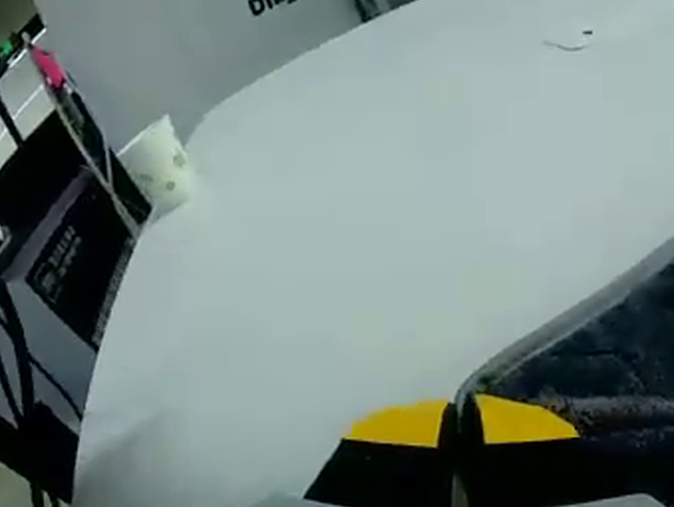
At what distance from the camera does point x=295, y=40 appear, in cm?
225 cm

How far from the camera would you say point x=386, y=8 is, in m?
1.77 m

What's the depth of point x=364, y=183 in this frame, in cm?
26 cm

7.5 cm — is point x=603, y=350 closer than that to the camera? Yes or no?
No

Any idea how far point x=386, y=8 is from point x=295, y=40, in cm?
69 cm

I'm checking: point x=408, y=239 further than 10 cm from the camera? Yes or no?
Yes

